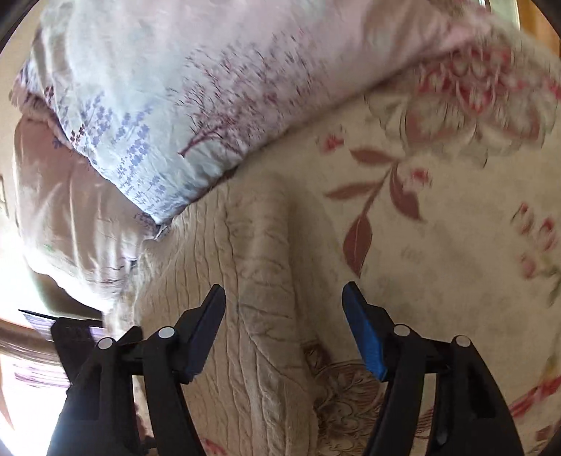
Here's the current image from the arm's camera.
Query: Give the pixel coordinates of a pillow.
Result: (146, 114)
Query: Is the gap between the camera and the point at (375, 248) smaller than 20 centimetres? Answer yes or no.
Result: yes
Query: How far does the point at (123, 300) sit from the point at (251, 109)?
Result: Straight line: 51.3 centimetres.
